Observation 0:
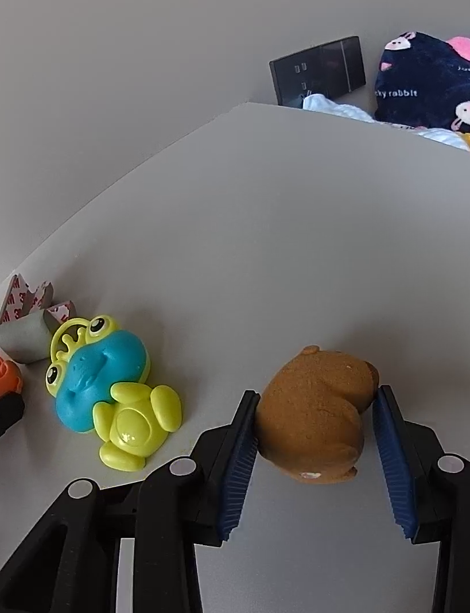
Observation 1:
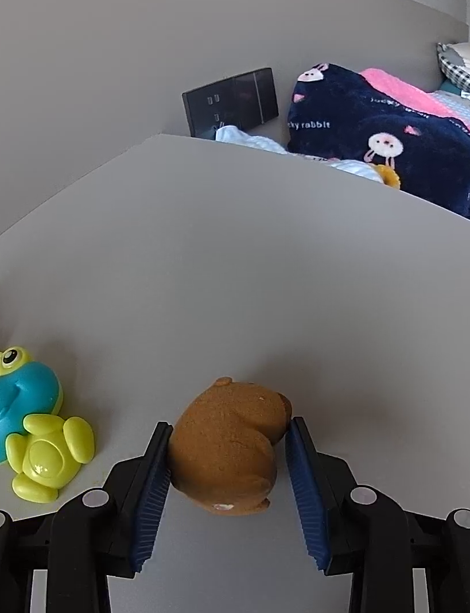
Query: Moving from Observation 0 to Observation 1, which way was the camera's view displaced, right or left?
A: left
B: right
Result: B
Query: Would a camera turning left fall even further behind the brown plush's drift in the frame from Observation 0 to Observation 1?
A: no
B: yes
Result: A
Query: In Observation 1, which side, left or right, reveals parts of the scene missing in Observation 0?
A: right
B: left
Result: A
